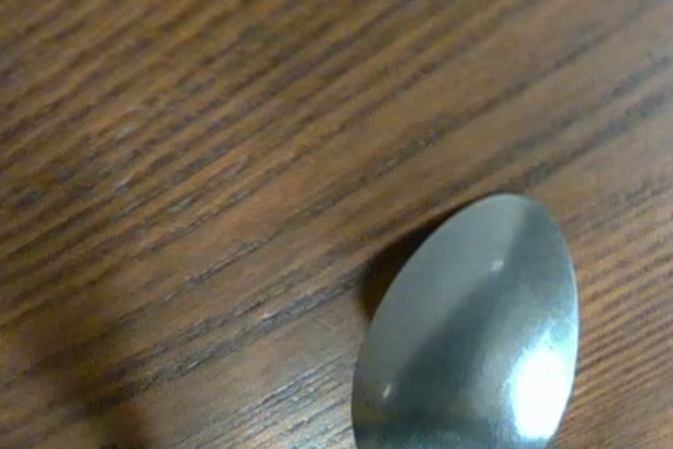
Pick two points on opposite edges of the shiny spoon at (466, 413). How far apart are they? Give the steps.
Physical size ≈ 2.9 cm
Edge pixels: (354, 397), (557, 426)
Size in pixels = sqrt((557 - 354)^2 + (426 - 397)^2) = 205 px
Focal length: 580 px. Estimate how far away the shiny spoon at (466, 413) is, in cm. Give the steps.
Distance from the camera = focal length * physical size / size in pixels = 580 * 2.9 / 205 = 8.2 cm
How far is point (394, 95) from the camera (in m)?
0.073
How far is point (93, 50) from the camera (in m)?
0.070
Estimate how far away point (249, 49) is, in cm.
7.0
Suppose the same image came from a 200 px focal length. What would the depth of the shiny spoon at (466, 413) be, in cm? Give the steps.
Distance from the camera = focal length * physical size / size in pixels = 200 * 2.9 / 205 = 2.8 cm
